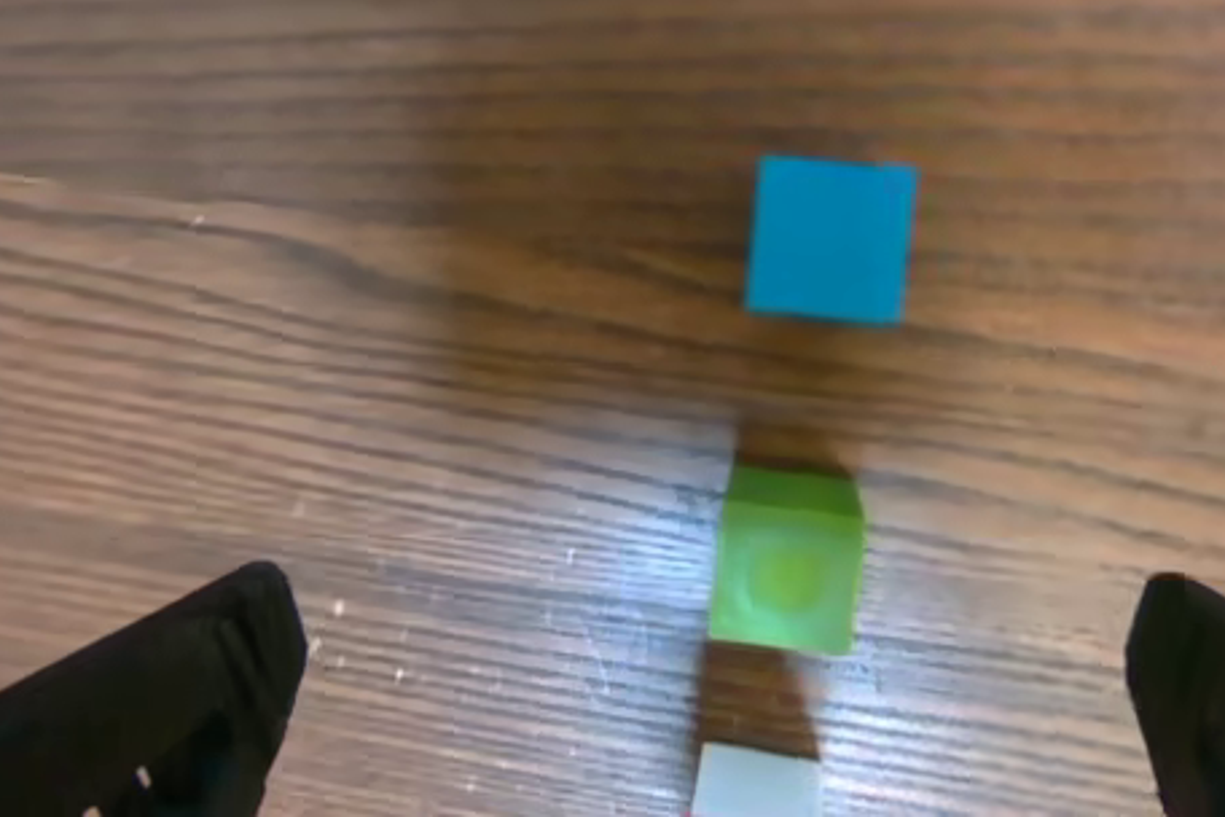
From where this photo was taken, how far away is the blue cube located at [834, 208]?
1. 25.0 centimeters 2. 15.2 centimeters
2
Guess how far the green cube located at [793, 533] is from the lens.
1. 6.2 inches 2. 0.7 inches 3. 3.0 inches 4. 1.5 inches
1
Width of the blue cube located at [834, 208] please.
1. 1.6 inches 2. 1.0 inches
2
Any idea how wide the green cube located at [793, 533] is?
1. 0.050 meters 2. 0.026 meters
2
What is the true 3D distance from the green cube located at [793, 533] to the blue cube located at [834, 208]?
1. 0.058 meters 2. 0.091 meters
1
